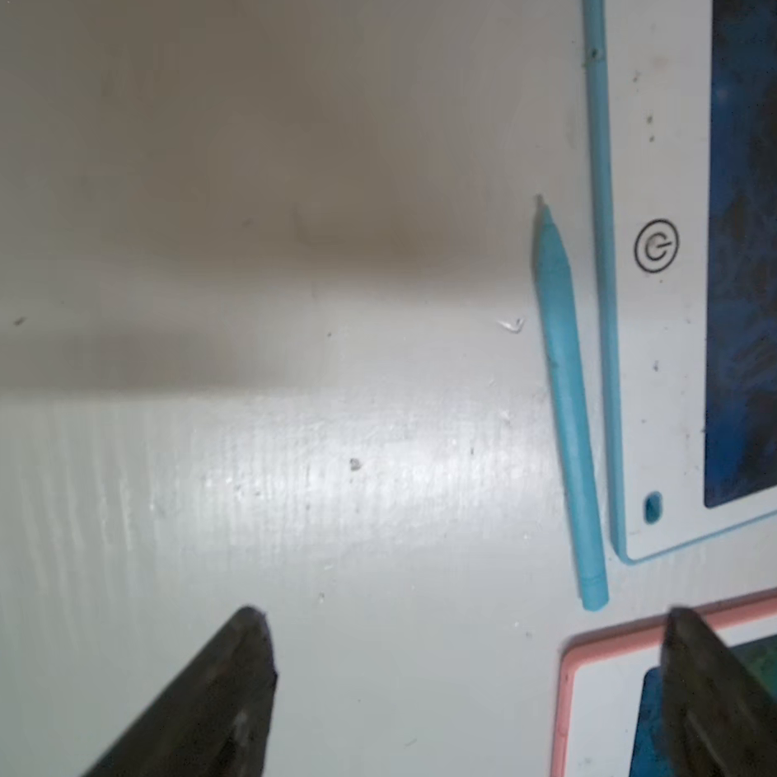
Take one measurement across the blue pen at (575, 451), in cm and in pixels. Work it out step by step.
Actual size ≈ 12.5 cm
Endpoints: (544, 203), (595, 610)
Apparent size = √((595 - 544)² + (610 - 203)²) = 410 px
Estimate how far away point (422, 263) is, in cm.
13.4
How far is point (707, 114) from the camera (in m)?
0.143
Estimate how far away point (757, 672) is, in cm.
21.4
